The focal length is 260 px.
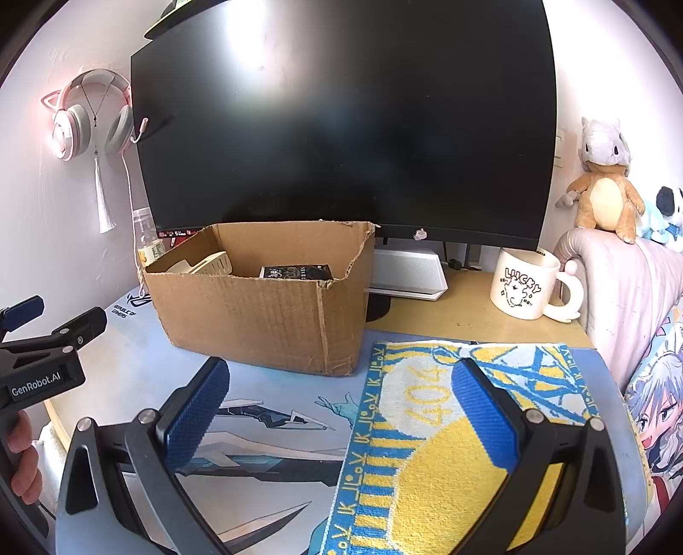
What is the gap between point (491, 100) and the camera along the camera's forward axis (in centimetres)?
19.8

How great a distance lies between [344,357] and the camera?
220mm

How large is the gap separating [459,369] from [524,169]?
27.2cm

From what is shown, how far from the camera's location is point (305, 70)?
0.222 meters

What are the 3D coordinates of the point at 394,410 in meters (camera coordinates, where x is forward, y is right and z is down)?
(0.200, 0.046, 0.105)

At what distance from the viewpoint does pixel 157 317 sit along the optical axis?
12.91 inches

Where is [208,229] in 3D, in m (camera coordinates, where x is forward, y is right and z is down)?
(0.340, -0.190, -0.078)

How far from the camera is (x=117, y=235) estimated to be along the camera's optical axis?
391 millimetres

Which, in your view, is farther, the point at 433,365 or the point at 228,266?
the point at 228,266

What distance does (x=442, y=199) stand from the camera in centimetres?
28.1

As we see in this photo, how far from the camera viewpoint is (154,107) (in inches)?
10.23

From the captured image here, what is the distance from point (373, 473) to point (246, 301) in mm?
163

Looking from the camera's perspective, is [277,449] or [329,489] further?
[277,449]

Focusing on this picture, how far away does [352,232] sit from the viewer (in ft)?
1.039

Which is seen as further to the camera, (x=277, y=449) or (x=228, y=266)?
(x=228, y=266)

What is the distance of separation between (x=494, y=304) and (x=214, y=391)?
1.209 ft

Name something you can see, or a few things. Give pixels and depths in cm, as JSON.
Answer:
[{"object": "dark packet", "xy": [297, 271], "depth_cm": 22.9}]

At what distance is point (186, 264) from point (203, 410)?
0.272 m
